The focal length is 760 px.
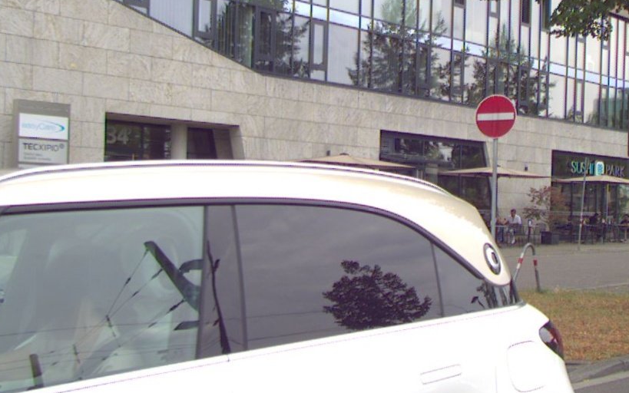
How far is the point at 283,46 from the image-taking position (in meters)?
23.4

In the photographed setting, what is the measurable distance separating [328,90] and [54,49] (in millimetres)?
8434

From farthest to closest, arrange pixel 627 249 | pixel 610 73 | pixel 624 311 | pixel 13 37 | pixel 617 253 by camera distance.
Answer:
pixel 610 73, pixel 627 249, pixel 617 253, pixel 13 37, pixel 624 311

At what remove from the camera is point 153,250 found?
86.2 inches

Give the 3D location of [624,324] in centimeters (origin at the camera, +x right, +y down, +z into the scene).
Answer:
(388, 154, 938)

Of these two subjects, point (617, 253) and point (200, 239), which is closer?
point (200, 239)

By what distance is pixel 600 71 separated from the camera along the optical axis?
33529 millimetres

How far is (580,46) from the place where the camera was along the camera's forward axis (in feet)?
107

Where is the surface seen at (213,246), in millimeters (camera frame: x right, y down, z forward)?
(-275, 130, 2075)

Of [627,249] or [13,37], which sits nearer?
[13,37]

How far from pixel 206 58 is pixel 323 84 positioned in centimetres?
415

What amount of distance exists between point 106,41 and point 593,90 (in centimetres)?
2468

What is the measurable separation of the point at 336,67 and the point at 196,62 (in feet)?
30.2

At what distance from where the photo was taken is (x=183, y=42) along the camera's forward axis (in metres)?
20.5

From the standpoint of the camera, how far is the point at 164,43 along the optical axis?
20215mm

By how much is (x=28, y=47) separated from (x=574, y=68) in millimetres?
22967

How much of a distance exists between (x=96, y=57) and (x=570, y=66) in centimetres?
2094

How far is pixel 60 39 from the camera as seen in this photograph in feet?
60.8

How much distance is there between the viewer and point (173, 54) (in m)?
20.4

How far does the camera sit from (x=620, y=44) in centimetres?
3429

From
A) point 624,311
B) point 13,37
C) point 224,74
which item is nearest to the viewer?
point 624,311

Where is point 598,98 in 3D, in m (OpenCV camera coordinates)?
(13.36, -4.44, 35.48)

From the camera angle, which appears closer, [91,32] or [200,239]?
[200,239]
